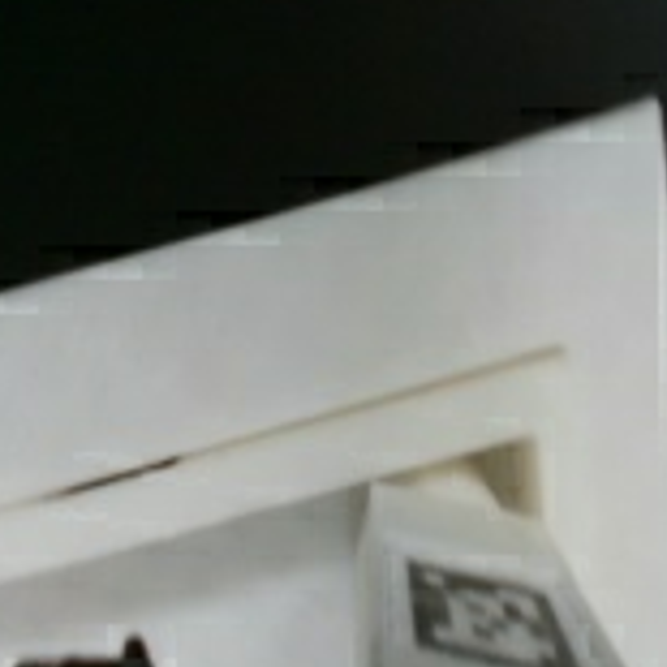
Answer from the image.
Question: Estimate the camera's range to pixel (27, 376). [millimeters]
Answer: 122

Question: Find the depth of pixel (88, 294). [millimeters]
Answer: 120

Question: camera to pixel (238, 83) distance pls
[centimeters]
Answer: 14.5

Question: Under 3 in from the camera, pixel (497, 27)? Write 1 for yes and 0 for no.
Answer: 0

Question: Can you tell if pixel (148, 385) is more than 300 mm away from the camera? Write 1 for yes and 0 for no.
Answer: 0

